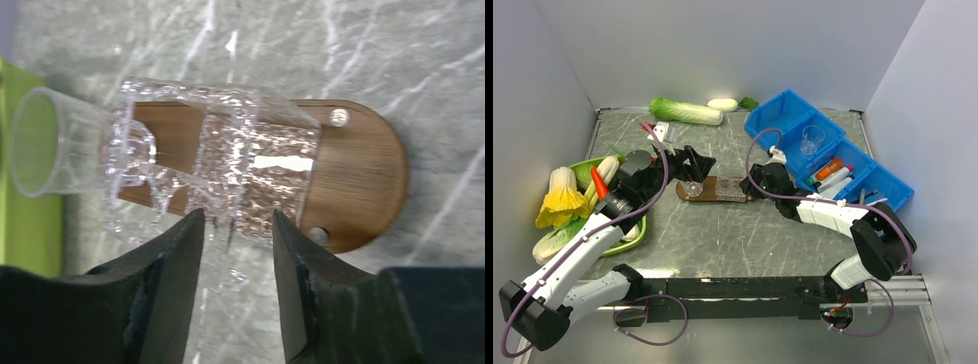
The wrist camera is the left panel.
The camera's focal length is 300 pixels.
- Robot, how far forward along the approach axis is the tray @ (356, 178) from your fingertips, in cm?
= 3.8
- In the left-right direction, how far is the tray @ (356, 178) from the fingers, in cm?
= right: 7.2
